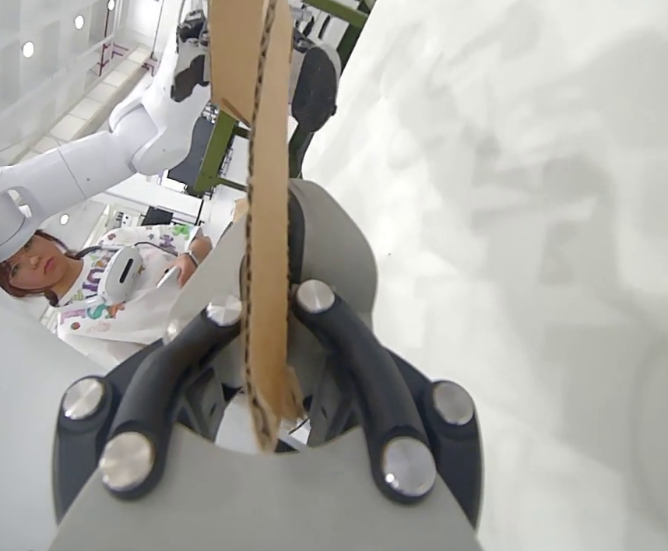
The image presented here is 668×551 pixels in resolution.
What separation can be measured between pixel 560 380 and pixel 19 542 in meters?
0.513

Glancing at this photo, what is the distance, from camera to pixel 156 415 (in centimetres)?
6.7

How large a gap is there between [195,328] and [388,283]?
0.304m

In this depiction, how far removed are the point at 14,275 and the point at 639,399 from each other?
1063 millimetres

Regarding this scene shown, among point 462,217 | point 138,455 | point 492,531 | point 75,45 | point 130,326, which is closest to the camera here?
point 138,455

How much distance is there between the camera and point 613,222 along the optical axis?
0.191 m

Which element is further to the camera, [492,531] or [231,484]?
[492,531]

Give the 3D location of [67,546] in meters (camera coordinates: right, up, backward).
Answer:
(-0.037, -0.039, -0.052)

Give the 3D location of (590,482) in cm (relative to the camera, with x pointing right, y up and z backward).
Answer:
(11.4, -9.2, -18.7)

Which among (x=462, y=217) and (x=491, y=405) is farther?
(x=462, y=217)

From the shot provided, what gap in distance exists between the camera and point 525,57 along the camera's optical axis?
0.254 metres

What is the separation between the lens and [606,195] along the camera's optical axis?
19.6 centimetres

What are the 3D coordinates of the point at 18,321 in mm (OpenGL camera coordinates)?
(-357, -57, -388)

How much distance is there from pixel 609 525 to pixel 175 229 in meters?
1.105

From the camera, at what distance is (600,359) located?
0.624ft

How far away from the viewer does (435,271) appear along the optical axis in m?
0.314

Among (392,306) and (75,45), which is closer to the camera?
(392,306)

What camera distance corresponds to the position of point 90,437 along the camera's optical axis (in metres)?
0.064

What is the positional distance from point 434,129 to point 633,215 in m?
0.199

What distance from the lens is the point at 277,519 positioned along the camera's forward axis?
0.195 feet

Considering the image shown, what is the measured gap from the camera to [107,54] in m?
5.319

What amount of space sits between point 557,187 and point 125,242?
1044 mm

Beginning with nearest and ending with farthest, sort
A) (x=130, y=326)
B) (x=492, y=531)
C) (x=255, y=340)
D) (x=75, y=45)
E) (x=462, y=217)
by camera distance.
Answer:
(x=255, y=340)
(x=492, y=531)
(x=462, y=217)
(x=130, y=326)
(x=75, y=45)
